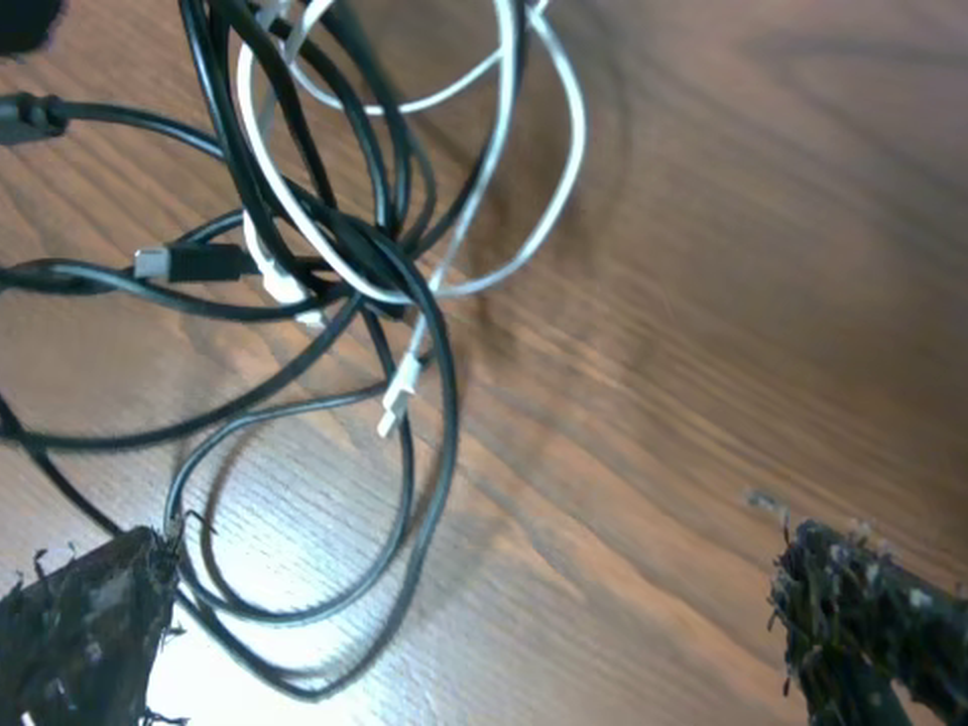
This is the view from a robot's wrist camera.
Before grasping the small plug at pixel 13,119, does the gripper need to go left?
yes
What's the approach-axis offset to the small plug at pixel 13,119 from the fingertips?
7.6 cm
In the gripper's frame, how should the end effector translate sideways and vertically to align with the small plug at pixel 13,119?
left: 9.7 cm / up: 6.0 cm
